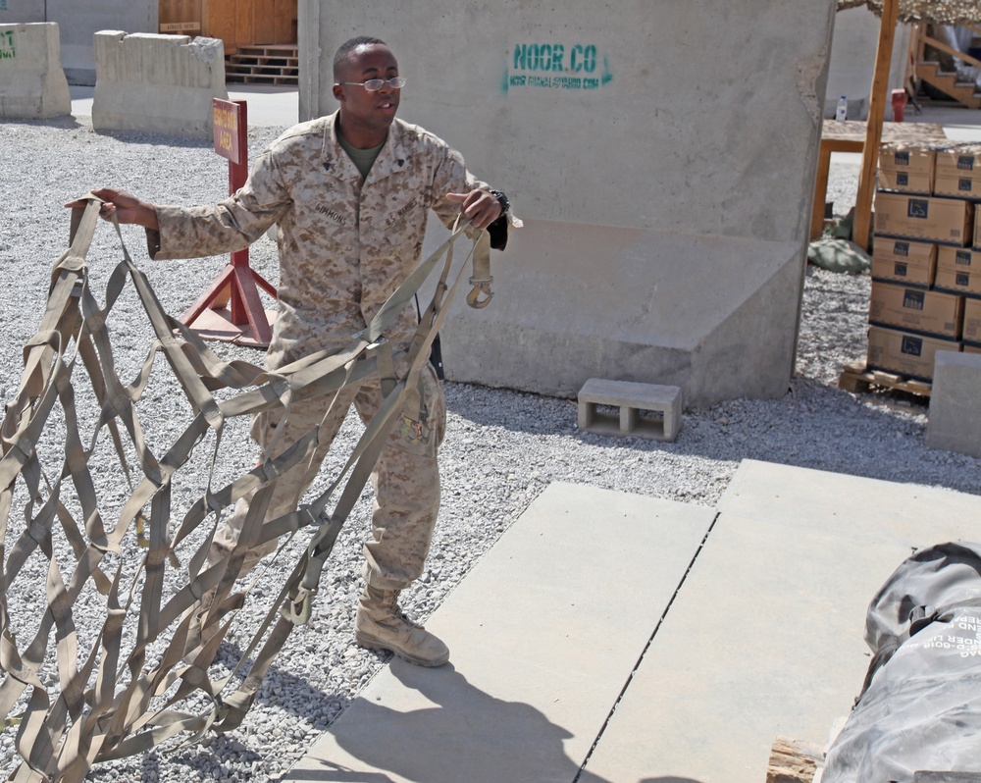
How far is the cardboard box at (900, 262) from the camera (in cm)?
635.2
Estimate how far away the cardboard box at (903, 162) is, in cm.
623.4
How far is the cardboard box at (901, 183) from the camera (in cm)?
628.9
